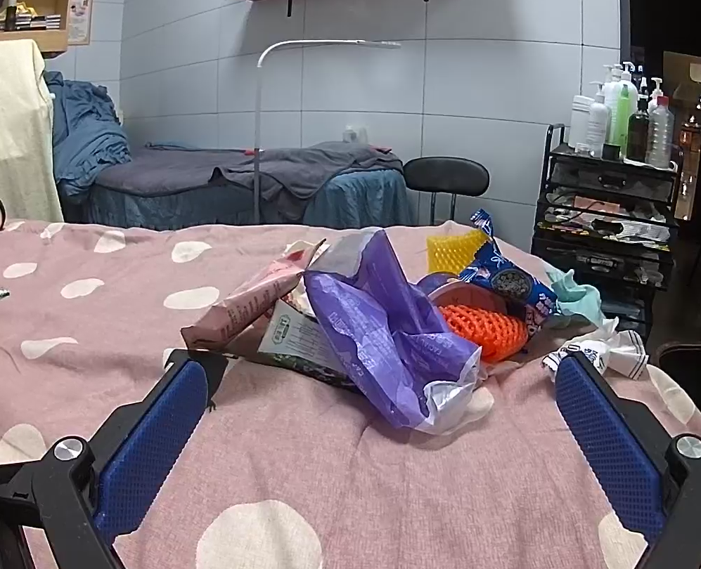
Q1. From where this photo was taken, how far away is the pink spotted bed located at (269,467)?
A1. around 9.2 inches

Q2. From the camera, how far is the blue cookie packet located at (512,284)?
A2. around 13.3 inches

Q3. What's the range from the camera to the white crumpled wrapper located at (607,351)?
A3. around 10.7 inches

Q4. quick q: the pink wrapper located at (248,305) under 25 inches from the cam? Answer yes or no.
A4. yes

Q5. What's the camera's distance to the spot at pixel (50,79)?
A5. around 77.7 inches

Q6. How far back from the lens is the massage bed located at (241,179)?
A6. around 45.2 inches

Q7. What's the depth to the purple plastic bag located at (389,334)?
A7. around 11.3 inches

